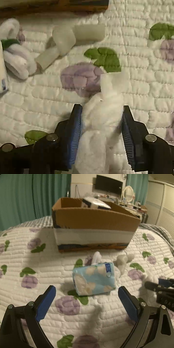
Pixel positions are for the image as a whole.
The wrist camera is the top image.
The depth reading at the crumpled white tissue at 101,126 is 10.7 cm.
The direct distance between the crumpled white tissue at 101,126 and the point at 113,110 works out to 1.5 cm.
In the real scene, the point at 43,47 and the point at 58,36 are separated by 3.1 cm, point to point.
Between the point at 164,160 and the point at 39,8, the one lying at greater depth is the point at 39,8.
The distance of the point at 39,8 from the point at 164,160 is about 21.1 cm.
